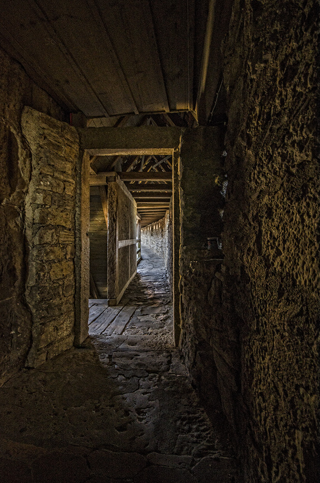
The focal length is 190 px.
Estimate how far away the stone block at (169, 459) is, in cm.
122.6
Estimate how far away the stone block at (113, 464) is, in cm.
121.4
